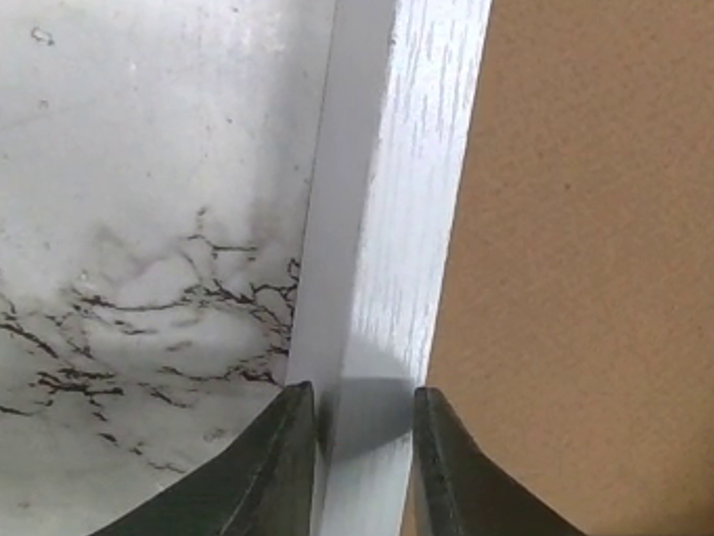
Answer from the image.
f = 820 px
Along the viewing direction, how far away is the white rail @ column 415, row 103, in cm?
13.9

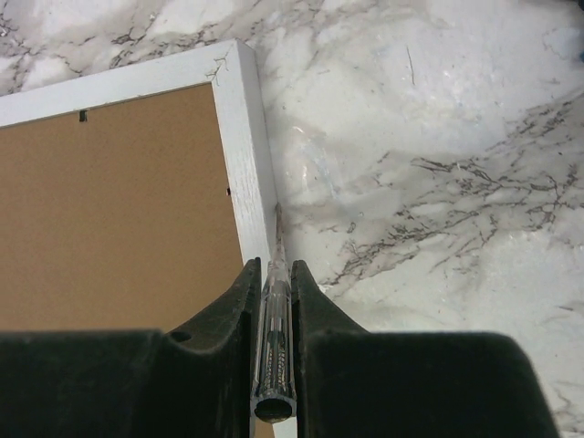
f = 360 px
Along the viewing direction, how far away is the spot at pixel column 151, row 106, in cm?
20.7

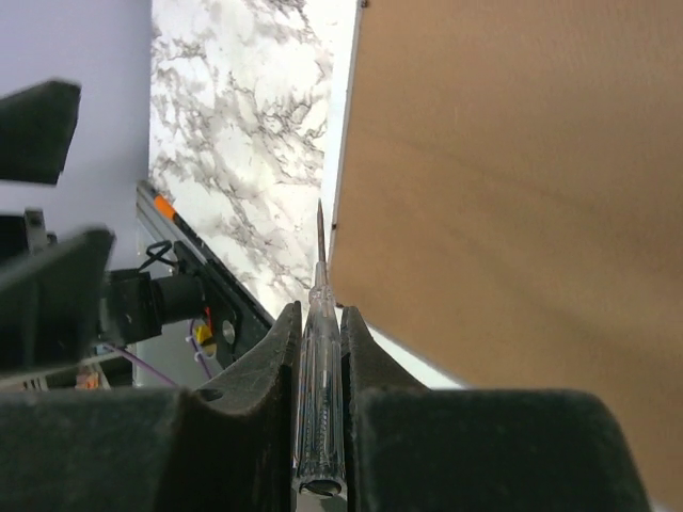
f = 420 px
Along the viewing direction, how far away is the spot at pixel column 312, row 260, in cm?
38.4

